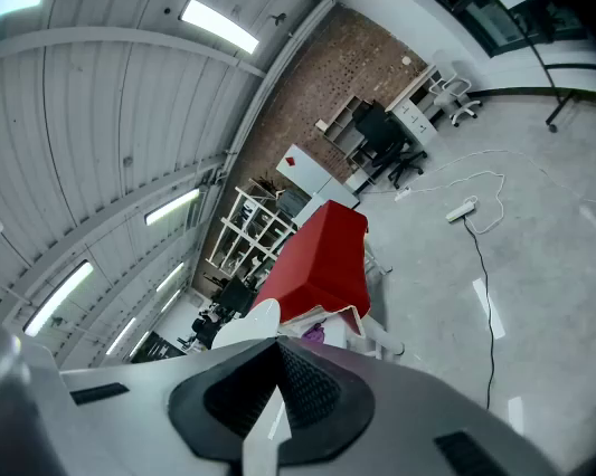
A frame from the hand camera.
Prompt: Which has the larger distance to the camera, point (x=139, y=263) or point (x=174, y=126)?
Response: Point (x=139, y=263)

Prompt: depth of point (x=237, y=287)
Report lengths in cm.
Response: Around 222 cm

Prompt: Which is the more distant of point (x=158, y=172) and point (x=140, y=248)?
Response: Point (x=140, y=248)

Prompt: I want to know how far point (x=215, y=162) is from the camera. Report lengths in cm.
Response: Around 297 cm

Prompt: Estimate depth: point (x=134, y=253). Report lengths in cm.
Response: Around 239 cm

Prompt: Taking depth into account, what's the distance between point (x=134, y=253) and point (x=158, y=172), in cm?
Response: Around 168 cm

Prompt: From point (x=140, y=248), how far is point (x=174, y=126), in cm?
Response: Around 236 cm

